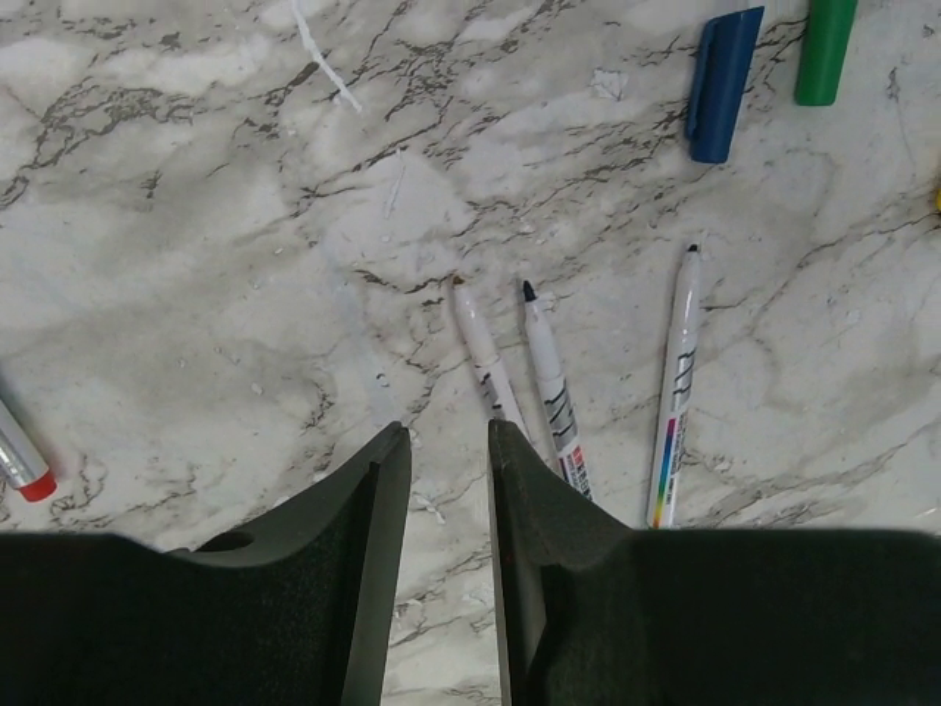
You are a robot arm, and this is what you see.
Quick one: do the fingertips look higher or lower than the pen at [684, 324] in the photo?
lower
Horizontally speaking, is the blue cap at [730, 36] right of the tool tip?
yes
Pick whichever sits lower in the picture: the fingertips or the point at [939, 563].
the point at [939, 563]
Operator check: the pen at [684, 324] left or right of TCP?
right
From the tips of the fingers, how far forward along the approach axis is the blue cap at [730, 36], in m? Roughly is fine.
roughly 0.09 meters
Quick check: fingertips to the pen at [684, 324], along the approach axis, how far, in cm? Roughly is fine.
roughly 6 centimeters
